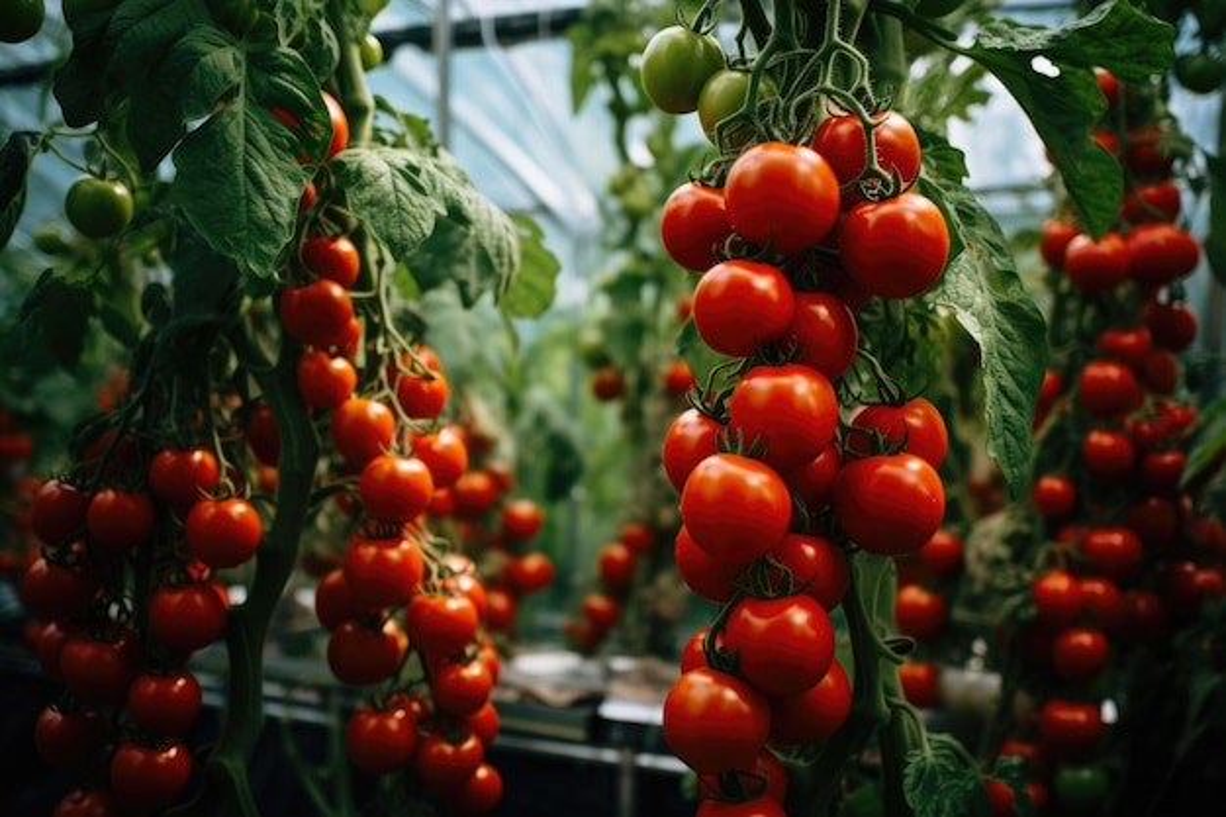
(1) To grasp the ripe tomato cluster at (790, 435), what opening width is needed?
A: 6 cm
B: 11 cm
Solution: B
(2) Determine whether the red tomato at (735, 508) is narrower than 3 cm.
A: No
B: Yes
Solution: A
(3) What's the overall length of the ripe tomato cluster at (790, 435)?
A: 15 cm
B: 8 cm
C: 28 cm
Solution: C
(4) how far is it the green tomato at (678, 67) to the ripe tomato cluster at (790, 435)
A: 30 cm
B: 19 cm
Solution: B
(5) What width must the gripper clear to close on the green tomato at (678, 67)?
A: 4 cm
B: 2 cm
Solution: A
